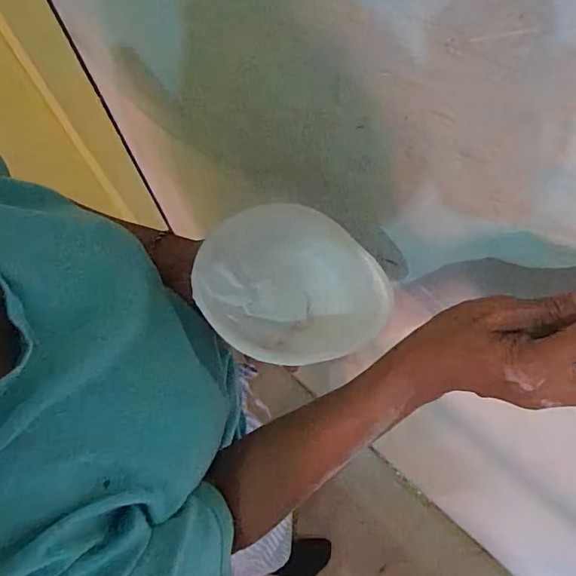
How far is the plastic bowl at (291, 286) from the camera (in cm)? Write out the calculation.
Edge pixels: (191, 287), (392, 287)
Physical span ≈ 16.3 cm
Span in pixels = 392 - 191 = 201 px
Focal length ≈ 480 px
Depth = focal length × physical span / span in pixels = 480 × 16.3 / 201 = 38.9 cm
